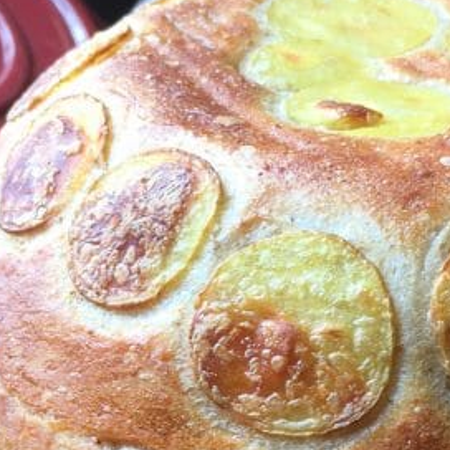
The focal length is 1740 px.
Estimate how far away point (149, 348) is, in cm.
39.4
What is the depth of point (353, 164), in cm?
40.5
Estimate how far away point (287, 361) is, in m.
0.385
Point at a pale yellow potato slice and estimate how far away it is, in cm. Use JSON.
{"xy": [295, 335], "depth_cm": 38.5}
